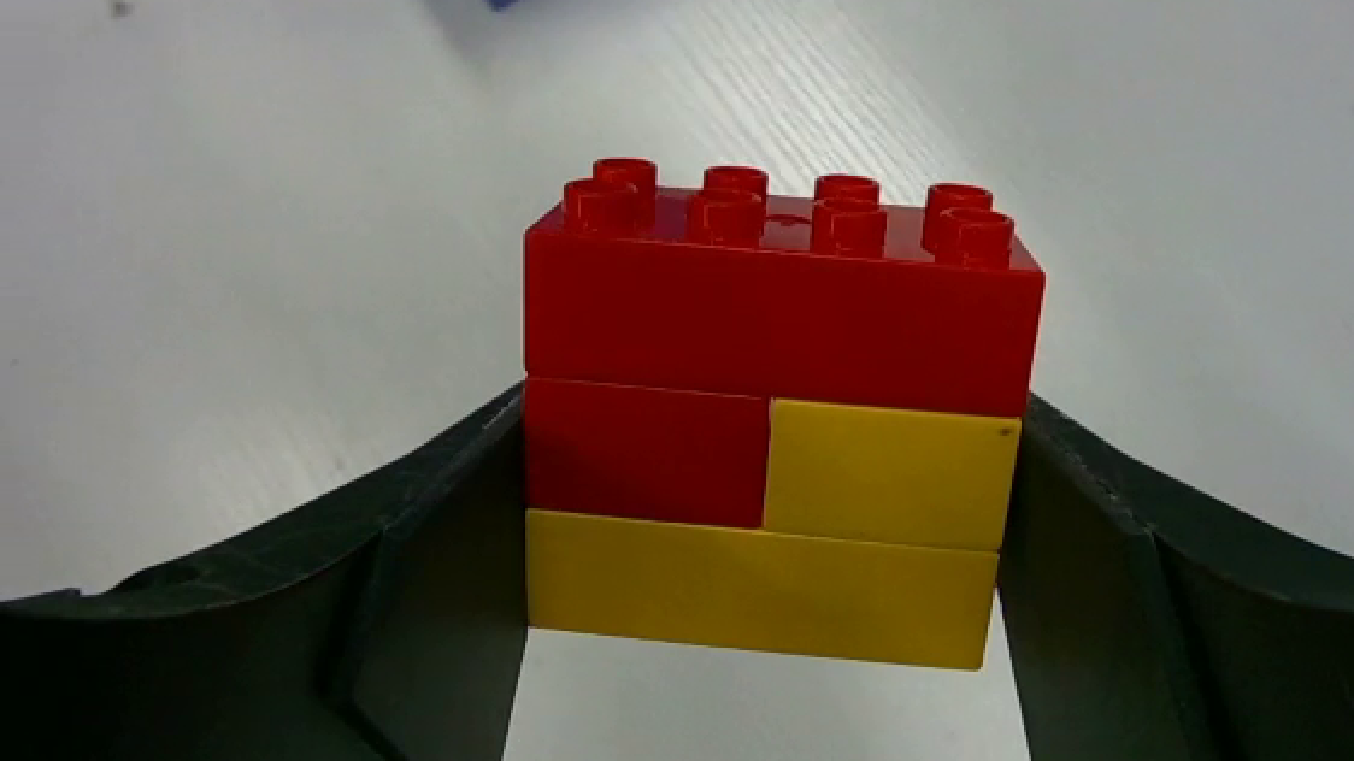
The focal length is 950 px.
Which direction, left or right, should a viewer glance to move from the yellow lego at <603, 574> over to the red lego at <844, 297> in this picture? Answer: Right.
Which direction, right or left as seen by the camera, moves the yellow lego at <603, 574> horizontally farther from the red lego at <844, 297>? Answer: Left.
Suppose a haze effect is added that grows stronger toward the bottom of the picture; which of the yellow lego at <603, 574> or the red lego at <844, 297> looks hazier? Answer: The yellow lego.
